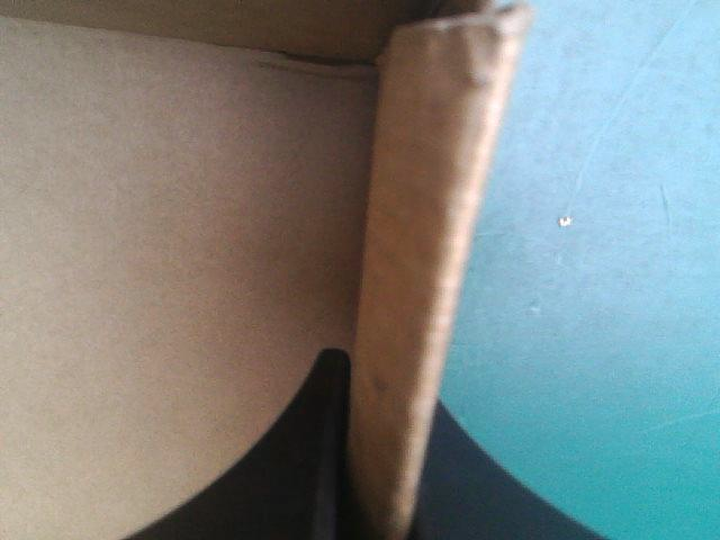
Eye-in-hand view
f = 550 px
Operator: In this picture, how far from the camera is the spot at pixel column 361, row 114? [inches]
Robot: 6.0 inches
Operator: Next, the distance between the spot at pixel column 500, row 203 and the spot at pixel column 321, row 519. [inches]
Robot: 4.6 inches
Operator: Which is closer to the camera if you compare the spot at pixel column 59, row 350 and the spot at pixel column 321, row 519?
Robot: the spot at pixel column 321, row 519
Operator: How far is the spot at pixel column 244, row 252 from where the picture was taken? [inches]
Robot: 6.4 inches
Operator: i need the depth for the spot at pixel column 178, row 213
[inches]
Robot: 6.3 inches
